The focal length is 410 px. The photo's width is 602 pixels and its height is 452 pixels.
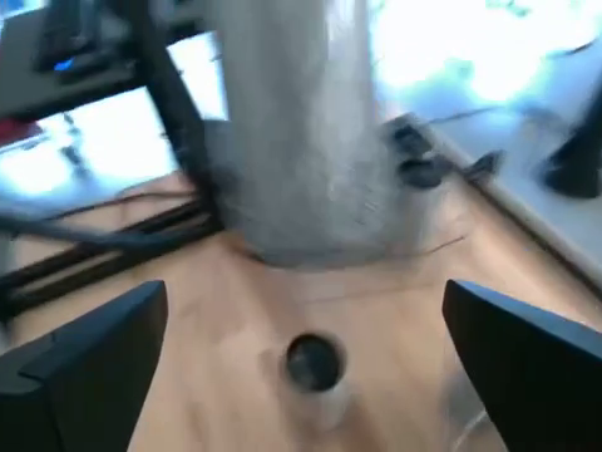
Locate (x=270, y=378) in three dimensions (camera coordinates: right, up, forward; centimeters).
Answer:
(-3.9, -18.7, 49.7)

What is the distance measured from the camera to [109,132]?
216.7cm

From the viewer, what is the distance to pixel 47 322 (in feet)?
1.883

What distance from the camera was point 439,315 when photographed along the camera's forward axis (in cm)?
53.3

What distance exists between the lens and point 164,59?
20.41 inches

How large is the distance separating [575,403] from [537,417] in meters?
0.011

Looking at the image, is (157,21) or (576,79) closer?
(157,21)

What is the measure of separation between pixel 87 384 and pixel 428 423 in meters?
0.463

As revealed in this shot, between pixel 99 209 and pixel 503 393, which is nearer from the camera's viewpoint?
pixel 503 393

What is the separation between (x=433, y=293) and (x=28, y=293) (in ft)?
1.939

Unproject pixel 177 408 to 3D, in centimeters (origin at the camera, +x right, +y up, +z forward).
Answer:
(-15.0, -22.0, 48.0)

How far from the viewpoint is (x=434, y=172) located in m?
0.476

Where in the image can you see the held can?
(317, 392)

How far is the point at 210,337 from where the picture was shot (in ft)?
1.768

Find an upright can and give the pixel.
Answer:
(311,364)

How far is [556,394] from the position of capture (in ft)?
0.240

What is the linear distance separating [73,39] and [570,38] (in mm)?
2722

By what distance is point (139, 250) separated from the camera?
0.614 m
